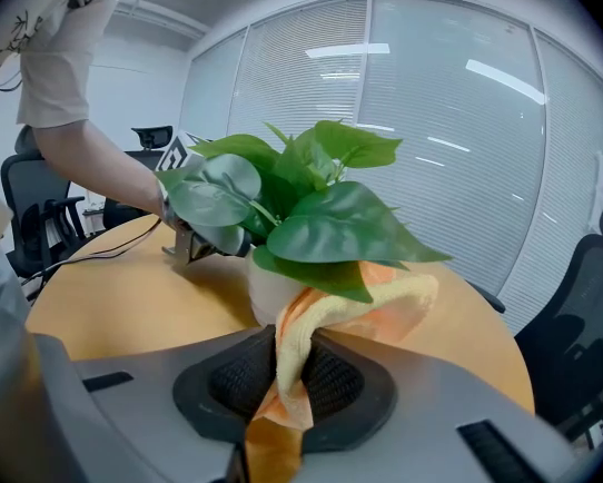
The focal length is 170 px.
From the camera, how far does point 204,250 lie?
0.204m

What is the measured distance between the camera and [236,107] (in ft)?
3.672

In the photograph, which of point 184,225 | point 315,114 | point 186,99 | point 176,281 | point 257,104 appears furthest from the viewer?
point 186,99

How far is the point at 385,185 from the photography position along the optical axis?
0.833 meters

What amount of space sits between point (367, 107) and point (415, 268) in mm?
871

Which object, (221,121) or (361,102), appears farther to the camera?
(221,121)

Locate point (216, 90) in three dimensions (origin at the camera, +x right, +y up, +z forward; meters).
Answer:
(-0.788, 1.462, 1.173)

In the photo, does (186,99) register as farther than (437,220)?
Yes

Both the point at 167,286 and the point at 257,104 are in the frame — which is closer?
the point at 167,286

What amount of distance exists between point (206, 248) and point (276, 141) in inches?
42.75

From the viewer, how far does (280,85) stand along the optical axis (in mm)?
918

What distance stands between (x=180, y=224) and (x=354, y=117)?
3.325ft

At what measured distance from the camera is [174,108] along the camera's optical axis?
1424mm

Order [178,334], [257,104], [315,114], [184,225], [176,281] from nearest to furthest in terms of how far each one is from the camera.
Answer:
[178,334]
[184,225]
[176,281]
[315,114]
[257,104]

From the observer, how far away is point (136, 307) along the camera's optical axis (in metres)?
0.142

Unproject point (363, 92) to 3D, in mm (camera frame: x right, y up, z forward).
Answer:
(359, 825, 738)

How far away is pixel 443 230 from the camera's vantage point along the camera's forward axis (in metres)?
0.745

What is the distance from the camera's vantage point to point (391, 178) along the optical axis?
2.664ft

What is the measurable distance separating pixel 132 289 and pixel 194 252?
0.358ft

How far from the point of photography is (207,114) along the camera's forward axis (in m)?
1.283

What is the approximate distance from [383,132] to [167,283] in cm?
106.2

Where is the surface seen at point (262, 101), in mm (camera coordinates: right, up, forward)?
(-273, 1034, 1011)

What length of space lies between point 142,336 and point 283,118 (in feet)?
4.148
